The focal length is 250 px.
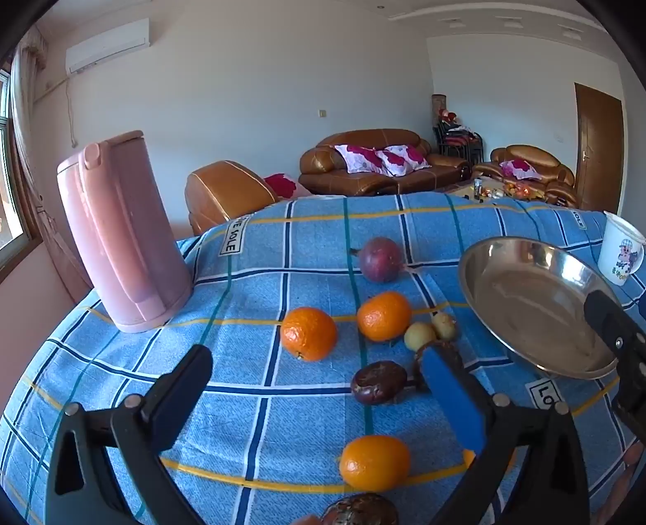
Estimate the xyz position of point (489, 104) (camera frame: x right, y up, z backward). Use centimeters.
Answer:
(265.2, 254.5, -276.1)

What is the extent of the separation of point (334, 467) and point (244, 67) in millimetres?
2742

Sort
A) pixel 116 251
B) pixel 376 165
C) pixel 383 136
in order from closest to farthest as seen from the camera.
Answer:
pixel 116 251, pixel 376 165, pixel 383 136

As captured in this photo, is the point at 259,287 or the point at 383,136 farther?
the point at 383,136

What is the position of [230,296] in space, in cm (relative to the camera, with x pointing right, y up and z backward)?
(-11.1, -4.0, -28.8)

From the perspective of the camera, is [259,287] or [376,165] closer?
[259,287]

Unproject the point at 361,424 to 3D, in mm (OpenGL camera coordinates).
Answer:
(27, -112, -148)

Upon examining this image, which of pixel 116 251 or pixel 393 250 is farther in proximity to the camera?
pixel 393 250

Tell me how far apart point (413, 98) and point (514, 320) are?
163.56 inches

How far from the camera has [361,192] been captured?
6.442 ft

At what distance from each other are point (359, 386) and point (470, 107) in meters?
4.630

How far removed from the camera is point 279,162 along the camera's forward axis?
2.414 metres

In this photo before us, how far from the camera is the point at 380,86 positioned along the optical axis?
2.776 metres

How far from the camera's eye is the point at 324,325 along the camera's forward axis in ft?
0.627

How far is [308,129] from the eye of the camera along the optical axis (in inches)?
96.95

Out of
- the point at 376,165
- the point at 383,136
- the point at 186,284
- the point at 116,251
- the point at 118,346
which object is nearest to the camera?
the point at 116,251

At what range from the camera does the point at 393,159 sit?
7.927 feet

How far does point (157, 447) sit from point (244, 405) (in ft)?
0.439

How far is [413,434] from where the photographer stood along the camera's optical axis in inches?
5.29

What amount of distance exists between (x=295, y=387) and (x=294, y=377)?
10 mm

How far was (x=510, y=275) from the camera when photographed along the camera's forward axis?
0.262 metres

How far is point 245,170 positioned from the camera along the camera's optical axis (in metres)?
1.233

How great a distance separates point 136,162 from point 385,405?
0.330m
